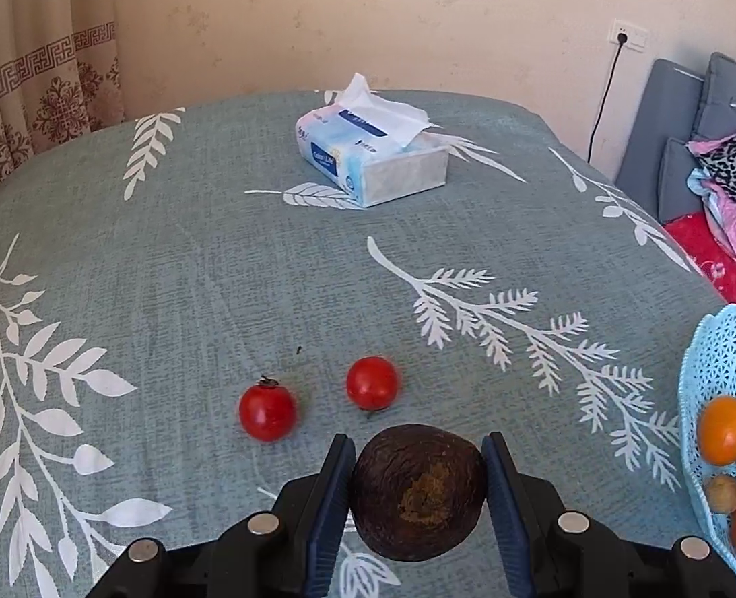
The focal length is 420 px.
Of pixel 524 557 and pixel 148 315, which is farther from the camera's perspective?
pixel 148 315

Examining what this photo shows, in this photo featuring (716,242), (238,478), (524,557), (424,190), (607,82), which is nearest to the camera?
(524,557)

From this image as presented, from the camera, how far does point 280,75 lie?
96.6 centimetres

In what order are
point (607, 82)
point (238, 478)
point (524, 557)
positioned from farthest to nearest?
point (607, 82) → point (238, 478) → point (524, 557)

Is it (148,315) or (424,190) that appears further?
(424,190)

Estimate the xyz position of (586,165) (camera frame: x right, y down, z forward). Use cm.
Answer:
(26.7, -17.5, 44.9)

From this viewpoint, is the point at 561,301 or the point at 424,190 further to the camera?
the point at 424,190

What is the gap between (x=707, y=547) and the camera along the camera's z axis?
0.05 m

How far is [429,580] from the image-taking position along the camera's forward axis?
0.15m

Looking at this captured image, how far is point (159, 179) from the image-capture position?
36.6 cm

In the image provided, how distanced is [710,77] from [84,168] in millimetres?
1712

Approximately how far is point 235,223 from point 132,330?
118 mm

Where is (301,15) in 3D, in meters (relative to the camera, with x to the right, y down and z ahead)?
(-0.190, -0.720, 0.865)

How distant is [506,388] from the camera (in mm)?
222

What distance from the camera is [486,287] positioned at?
0.917 feet

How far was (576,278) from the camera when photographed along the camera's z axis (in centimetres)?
29.4

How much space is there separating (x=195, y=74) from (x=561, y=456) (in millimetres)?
1123

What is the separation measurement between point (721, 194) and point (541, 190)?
1171mm

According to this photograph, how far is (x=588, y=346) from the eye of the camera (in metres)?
0.25

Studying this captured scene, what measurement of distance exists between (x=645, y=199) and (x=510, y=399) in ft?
4.87

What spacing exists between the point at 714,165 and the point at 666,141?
0.676 feet

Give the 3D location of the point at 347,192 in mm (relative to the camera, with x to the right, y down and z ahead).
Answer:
(-19, -93, 352)

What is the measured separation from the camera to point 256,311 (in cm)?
25.6
